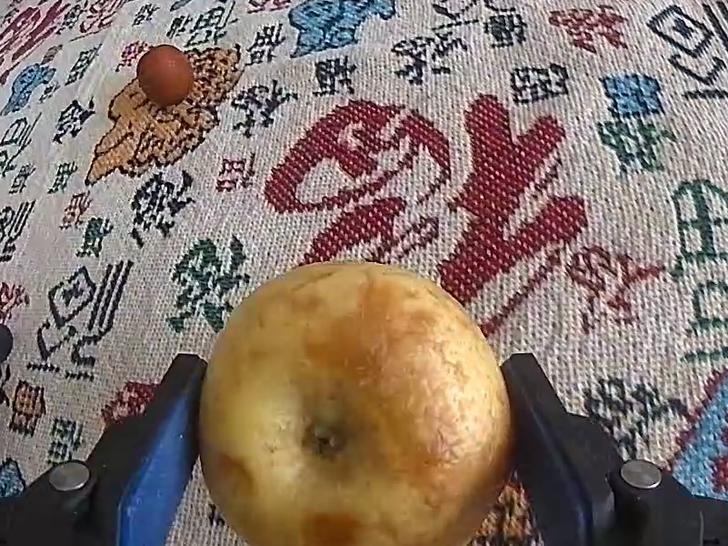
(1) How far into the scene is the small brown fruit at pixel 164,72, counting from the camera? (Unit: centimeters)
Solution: 26.4 centimeters.
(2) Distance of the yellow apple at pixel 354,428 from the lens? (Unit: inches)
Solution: 3.4 inches.
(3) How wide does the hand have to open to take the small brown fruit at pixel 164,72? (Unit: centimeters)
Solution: 2.9 centimeters.
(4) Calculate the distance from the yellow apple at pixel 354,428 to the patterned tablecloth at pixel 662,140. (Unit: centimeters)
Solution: 15.7 centimeters.
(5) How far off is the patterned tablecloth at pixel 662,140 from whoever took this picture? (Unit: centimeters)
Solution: 17.8 centimeters.
